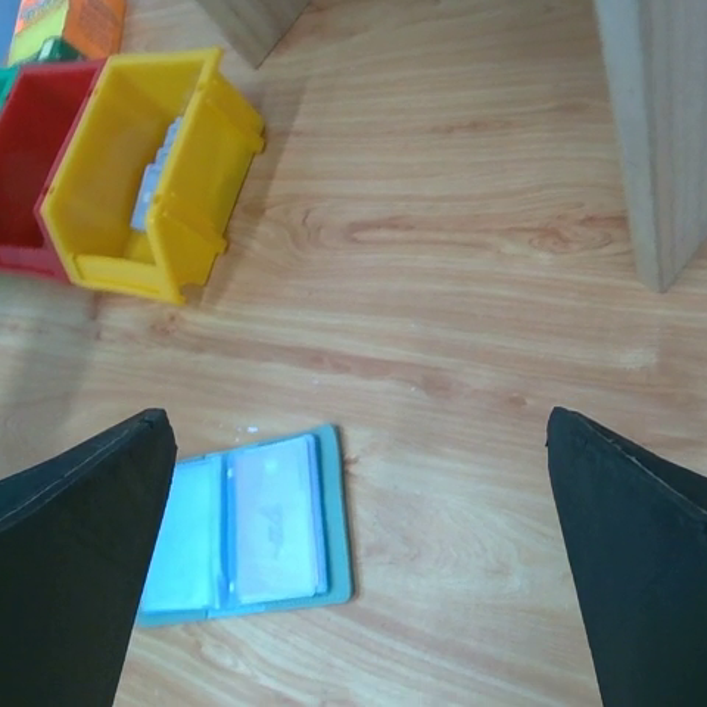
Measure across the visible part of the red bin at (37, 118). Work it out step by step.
Real size ~ 18.1 cm
Edges: (10, 271), (45, 65)
Size in pixels = sqrt((45 - 10)**2 + (271 - 65)**2) = 209 px
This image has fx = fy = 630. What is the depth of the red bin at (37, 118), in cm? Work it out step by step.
Distance = focal length * real size / size in pixels = 630 * 18.1 / 209 = 54.6 cm
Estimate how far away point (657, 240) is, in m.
0.283
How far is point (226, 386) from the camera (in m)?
0.445
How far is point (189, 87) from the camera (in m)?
0.483
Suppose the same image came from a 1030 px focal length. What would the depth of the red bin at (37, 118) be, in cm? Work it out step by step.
Distance = focal length * real size / size in pixels = 1030 * 18.1 / 209 = 89.2 cm
